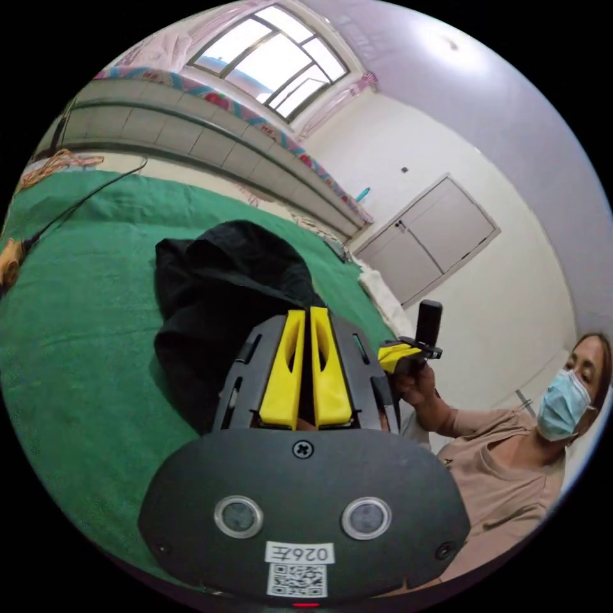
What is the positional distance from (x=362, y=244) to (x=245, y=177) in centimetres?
190.8

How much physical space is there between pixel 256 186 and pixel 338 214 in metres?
1.098

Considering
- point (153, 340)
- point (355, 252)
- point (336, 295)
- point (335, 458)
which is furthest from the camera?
point (355, 252)

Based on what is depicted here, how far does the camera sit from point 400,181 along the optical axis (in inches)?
78.26

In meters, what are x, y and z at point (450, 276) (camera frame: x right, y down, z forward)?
(1.791, -0.449, 1.846)

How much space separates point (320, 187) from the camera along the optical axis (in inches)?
53.78

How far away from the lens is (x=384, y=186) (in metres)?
2.126

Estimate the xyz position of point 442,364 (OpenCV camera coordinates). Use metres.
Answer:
(1.729, 0.686, 1.896)

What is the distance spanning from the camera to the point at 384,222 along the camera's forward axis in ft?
7.312

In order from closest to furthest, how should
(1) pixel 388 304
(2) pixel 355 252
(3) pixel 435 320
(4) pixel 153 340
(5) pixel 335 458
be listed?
(5) pixel 335 458, (4) pixel 153 340, (3) pixel 435 320, (1) pixel 388 304, (2) pixel 355 252

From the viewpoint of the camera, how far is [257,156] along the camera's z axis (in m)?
0.845

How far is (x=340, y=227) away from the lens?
7.057ft

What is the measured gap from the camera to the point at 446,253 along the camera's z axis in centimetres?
184.2

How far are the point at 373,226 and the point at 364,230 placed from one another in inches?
5.33

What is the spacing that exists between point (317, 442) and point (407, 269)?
2.562 meters

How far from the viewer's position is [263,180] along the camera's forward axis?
1046 mm

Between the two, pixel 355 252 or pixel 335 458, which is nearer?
pixel 335 458

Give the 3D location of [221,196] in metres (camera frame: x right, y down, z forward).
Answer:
(-0.260, -0.339, 0.425)

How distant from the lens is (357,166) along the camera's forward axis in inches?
88.89

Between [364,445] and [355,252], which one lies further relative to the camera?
[355,252]

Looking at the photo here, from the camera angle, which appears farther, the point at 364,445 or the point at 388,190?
the point at 388,190

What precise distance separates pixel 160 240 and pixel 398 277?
8.233ft

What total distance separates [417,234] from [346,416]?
8.692 ft
